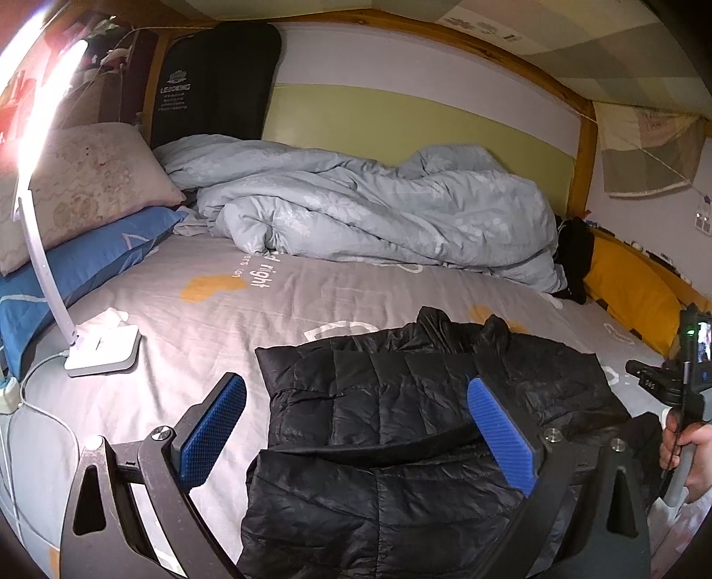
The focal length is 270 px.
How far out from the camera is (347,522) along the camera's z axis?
0.14 meters

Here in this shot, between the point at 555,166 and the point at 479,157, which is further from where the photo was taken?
the point at 555,166

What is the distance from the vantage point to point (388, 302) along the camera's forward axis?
1.792ft

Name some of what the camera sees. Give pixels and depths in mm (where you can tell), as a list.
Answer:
- rumpled pale blue duvet (378, 214): 650 mm
- black puffer jacket (401, 428): 240 mm
- white desk lamp (103, 352)
- grey printed bedsheet (312, 303): 504 mm

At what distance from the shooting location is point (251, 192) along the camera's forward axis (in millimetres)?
622

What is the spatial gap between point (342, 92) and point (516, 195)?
0.71 m

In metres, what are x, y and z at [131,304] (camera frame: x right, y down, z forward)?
(-0.412, 0.013, 0.382)

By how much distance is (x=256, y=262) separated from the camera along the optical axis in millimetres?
602

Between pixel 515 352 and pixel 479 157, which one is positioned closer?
pixel 515 352

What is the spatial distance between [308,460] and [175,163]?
0.86 metres

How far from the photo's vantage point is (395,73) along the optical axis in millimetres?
771

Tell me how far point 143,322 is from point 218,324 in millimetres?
140

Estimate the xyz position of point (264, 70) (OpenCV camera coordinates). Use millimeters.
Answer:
(-327, -823, 692)

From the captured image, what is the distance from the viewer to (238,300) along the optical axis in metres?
0.46

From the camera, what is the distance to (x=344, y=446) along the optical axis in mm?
193

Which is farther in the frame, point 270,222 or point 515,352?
point 270,222

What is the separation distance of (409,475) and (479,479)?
6.5 cm

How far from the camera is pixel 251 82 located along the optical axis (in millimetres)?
710
